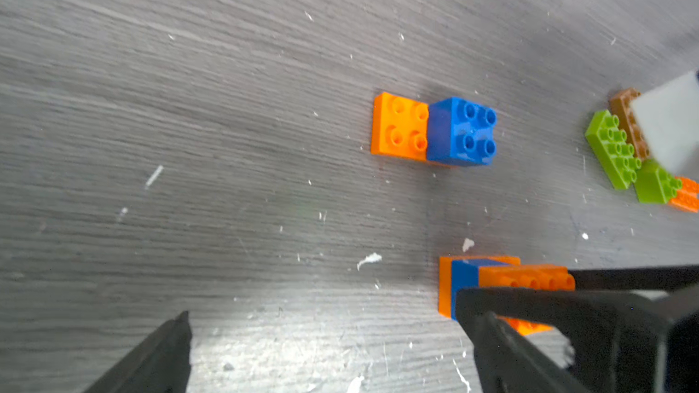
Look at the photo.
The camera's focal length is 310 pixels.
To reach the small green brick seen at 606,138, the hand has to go right.
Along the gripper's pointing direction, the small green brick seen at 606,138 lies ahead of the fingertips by 18.4 cm.
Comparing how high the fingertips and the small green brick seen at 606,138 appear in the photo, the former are lower.
